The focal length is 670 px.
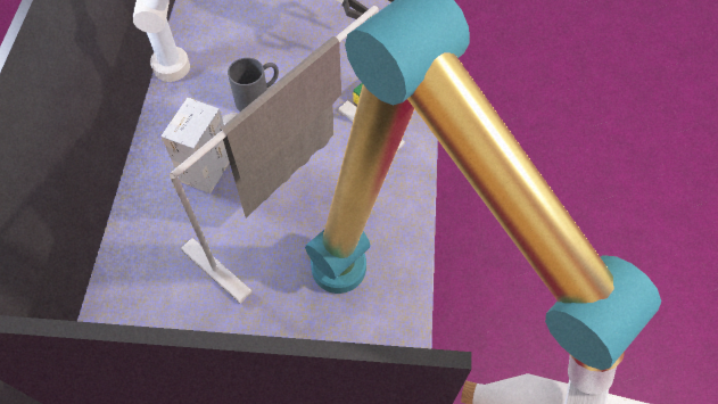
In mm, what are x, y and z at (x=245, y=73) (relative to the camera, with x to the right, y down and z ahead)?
(-239, -271, 1421)

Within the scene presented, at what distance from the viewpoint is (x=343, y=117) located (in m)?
1.433

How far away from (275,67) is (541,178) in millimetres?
892

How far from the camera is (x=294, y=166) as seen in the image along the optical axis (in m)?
1.280

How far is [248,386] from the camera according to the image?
36.13 inches

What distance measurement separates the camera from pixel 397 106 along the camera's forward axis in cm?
66.2

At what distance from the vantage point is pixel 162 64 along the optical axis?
145.1 centimetres

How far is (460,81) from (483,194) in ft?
0.358

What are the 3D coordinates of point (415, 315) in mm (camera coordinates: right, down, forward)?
(103, 205, 1220)

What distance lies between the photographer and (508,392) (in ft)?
2.877

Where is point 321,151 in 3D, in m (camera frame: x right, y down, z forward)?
(-0.077, -0.103, 1.391)

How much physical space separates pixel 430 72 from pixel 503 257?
5.351ft

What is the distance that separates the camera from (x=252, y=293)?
4.070ft

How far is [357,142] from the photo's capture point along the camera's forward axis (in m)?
0.761

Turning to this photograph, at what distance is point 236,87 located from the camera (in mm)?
1361

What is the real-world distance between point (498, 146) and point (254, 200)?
700 millimetres
